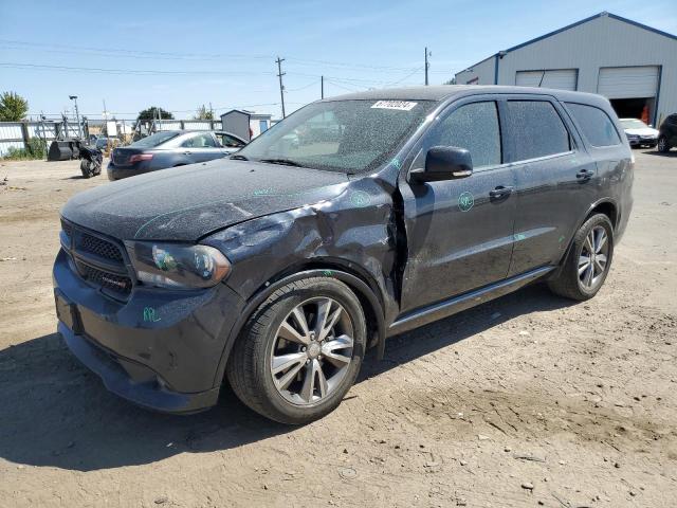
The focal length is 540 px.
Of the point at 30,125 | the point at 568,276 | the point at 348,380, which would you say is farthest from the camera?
the point at 30,125

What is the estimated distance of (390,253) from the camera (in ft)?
10.2

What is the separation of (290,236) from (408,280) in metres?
0.89

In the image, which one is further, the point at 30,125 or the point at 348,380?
the point at 30,125

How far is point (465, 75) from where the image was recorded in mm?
40062

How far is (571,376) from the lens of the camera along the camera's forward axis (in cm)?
354

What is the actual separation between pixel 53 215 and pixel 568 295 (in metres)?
8.71

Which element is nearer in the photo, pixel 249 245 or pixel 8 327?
pixel 249 245

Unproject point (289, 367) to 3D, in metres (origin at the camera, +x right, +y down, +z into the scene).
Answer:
(-0.26, 0.59, 2.84)

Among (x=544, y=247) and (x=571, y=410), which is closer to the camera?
(x=571, y=410)

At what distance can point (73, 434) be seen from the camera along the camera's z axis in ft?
9.41

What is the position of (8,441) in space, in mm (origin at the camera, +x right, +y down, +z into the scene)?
(-1698, 968, 2809)

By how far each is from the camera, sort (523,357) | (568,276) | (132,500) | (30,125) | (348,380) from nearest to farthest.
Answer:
(132,500)
(348,380)
(523,357)
(568,276)
(30,125)

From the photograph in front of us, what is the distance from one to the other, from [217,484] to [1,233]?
727 cm

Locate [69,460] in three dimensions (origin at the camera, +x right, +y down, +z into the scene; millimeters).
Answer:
(-1315, 1010, 2662)

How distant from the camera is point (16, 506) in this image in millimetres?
2363

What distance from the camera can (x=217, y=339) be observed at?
8.25 feet

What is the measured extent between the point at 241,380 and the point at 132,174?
1008cm

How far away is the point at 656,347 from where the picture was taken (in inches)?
155

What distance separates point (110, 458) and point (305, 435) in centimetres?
97

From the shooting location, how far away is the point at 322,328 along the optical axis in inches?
114

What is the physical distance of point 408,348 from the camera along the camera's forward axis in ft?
12.9

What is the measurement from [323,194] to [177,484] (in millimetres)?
1568
